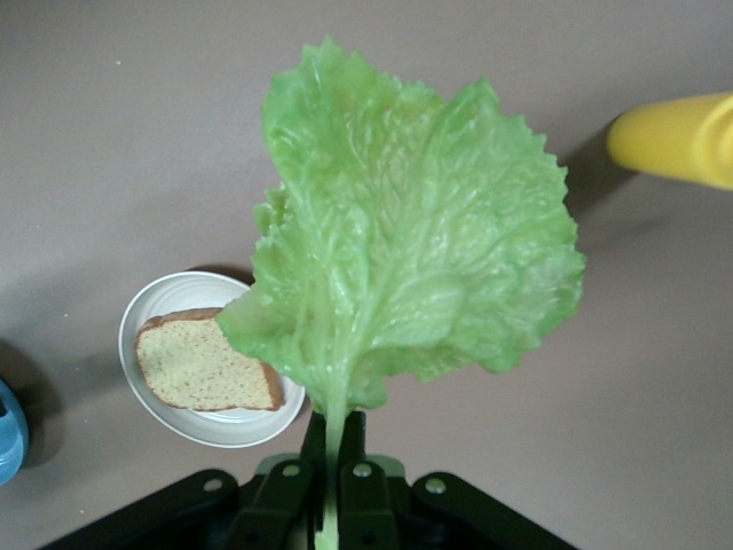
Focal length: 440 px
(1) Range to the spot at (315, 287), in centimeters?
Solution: 14.2cm.
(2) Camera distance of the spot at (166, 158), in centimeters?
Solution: 40.9cm.
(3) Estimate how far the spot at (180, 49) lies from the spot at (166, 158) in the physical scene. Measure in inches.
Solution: 3.7in.
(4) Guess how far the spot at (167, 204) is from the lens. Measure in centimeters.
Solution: 42.3cm.
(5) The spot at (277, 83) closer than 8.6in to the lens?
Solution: Yes.
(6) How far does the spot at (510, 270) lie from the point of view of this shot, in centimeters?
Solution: 13.3cm.
